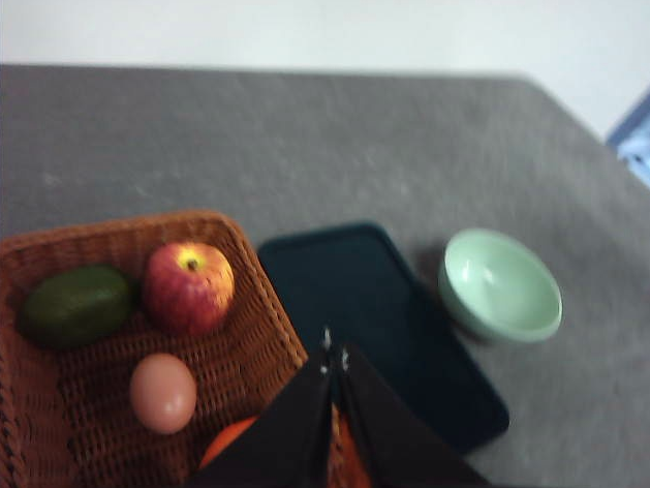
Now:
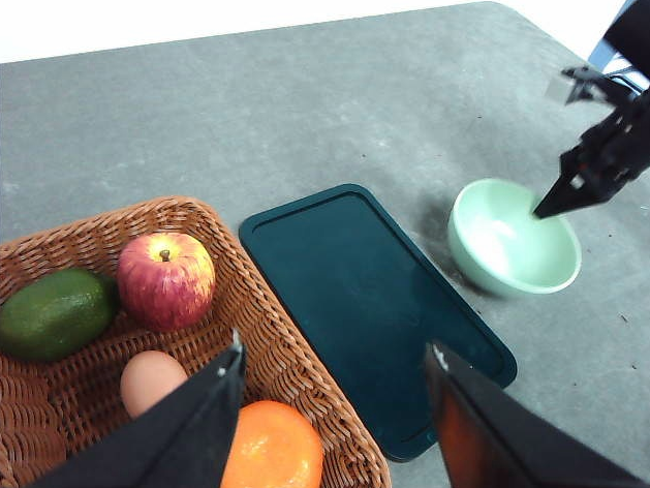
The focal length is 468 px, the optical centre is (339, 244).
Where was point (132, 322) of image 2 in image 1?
[147, 323]
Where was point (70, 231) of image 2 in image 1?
[104, 228]
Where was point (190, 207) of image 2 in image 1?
[220, 223]
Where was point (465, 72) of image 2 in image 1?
[488, 134]
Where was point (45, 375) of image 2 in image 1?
[58, 363]
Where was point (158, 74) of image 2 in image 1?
[203, 96]
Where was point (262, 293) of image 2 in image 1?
[276, 312]
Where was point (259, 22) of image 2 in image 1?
[302, 62]
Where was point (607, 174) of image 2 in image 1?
moved
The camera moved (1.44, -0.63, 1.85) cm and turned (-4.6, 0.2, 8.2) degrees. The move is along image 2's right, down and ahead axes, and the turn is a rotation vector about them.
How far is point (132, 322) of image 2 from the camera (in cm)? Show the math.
Same point in image 1: (147, 323)
Lens distortion: small
Corrected for the turn = (147, 323) rotated by (4.6, -0.2, -8.2) degrees = (158, 311)
Parallax in x = 158 - 132 = 26 px
Pixels from centre = 158 - 339 = -181 px
Depth = (focal length * move right - pixels from centre * move ahead) / parallax = (468 * 1.44 - (-181) * 1.85) / 26 = (673.92 - (-334.85)) / 26 = 1008.77 / 26 = 38.8 cm
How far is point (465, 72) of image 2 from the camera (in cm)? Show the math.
Same point in image 1: (488, 134)
Lens distortion: small
Corrected for the turn = (488, 134) rotated by (4.6, -0.2, -8.2) degrees = (469, 73)
Parallax in x = 469 - 465 = 4 px, too small to triangulate
Estimated depth ≈ 79.7 cm
